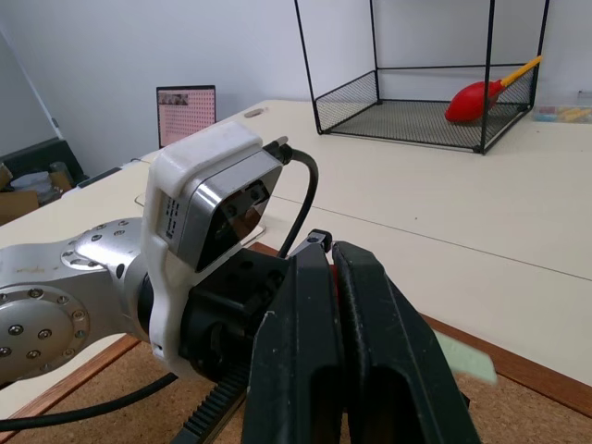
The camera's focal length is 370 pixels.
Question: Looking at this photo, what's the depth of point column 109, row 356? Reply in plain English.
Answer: Relative to the camera, point column 109, row 356 sits at a depth of 28.7 cm.

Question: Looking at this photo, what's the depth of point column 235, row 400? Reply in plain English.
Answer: Relative to the camera, point column 235, row 400 sits at a depth of 14.3 cm.

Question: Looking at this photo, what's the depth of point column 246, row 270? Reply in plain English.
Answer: Relative to the camera, point column 246, row 270 sits at a depth of 15.7 cm.

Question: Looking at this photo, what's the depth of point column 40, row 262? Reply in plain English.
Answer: Relative to the camera, point column 40, row 262 sits at a depth of 18.7 cm.

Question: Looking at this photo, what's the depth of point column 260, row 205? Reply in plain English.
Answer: Relative to the camera, point column 260, row 205 sits at a depth of 15.1 cm.

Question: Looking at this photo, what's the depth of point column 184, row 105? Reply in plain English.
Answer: Relative to the camera, point column 184, row 105 sits at a depth of 111.1 cm.

